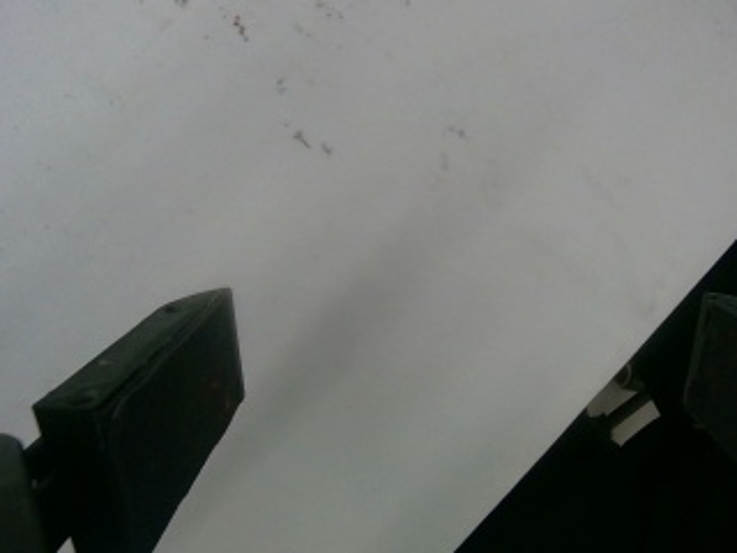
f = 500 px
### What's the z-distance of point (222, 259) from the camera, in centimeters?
Around 18.3 centimeters.

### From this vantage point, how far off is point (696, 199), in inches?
Around 8.1 inches.

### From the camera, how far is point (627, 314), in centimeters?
Around 20.3 centimeters.

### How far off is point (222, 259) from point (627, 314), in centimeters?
Around 16.4 centimeters.

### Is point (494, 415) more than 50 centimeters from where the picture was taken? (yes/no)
No.

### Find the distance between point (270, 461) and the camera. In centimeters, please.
Around 18.9 centimeters.

